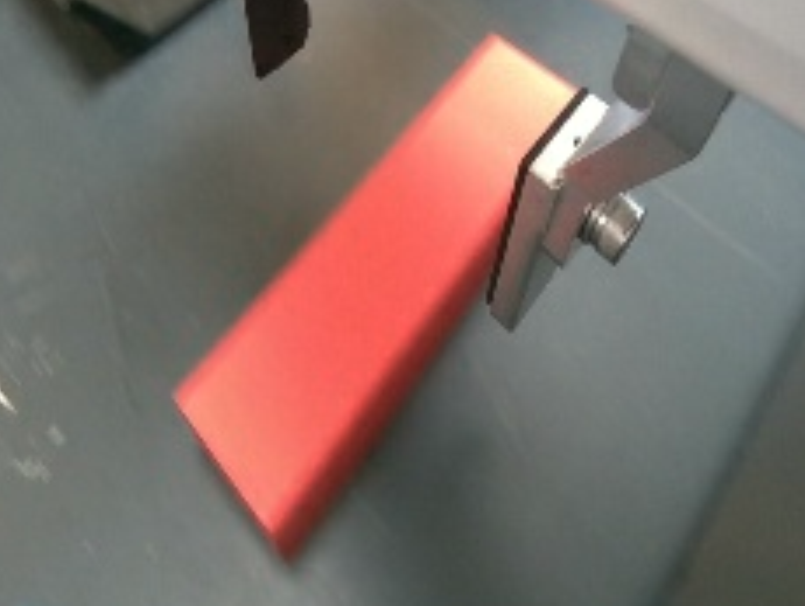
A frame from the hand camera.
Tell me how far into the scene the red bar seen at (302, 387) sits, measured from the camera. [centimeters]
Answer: 14.8 centimeters.
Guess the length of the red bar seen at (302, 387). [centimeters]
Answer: 14.9 centimeters.
